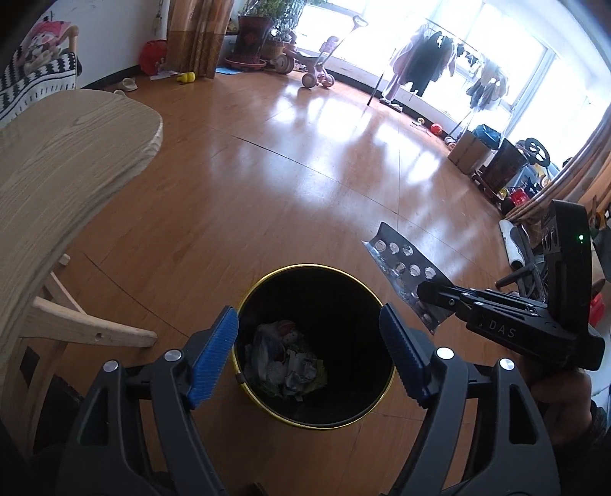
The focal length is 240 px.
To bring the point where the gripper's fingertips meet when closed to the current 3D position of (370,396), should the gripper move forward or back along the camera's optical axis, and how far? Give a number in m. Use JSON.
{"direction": "forward", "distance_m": 0.162}

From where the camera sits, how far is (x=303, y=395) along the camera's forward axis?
42.5 cm

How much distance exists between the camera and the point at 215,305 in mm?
525

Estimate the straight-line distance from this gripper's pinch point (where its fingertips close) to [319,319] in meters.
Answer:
0.364

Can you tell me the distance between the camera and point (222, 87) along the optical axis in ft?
4.330

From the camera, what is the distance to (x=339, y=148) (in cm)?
118.5

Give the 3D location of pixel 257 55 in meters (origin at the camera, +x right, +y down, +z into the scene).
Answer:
(-0.472, -1.862, 1.669)

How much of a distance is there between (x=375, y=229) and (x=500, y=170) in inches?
74.95

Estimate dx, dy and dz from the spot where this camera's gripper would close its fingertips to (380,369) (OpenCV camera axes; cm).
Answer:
(11.9, 16.0, 19.6)

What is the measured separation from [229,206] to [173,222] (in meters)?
0.188

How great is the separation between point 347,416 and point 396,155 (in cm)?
153.2

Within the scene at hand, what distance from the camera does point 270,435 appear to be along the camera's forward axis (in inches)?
15.12

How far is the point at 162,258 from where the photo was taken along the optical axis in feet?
1.770

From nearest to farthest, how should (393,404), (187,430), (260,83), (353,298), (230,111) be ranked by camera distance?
(187,430) → (353,298) → (393,404) → (230,111) → (260,83)

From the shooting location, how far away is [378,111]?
2.007 metres

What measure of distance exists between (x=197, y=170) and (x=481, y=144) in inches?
88.02

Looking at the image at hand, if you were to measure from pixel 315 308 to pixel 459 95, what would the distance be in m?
2.961

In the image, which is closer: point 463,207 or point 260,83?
point 463,207

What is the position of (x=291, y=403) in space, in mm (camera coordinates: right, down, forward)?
(-29, 319, 401)

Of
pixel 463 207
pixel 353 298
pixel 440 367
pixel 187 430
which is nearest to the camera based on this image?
pixel 187 430

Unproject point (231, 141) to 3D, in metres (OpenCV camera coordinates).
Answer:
(-0.332, -0.469, 0.927)

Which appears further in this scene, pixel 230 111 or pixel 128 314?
pixel 230 111

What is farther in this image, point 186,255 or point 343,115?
point 343,115

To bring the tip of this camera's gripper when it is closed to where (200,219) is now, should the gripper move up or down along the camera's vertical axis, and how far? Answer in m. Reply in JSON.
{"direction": "up", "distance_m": 0.119}

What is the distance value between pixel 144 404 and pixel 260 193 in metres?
0.725

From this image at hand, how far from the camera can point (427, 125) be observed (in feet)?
7.958

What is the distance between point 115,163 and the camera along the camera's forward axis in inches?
5.04
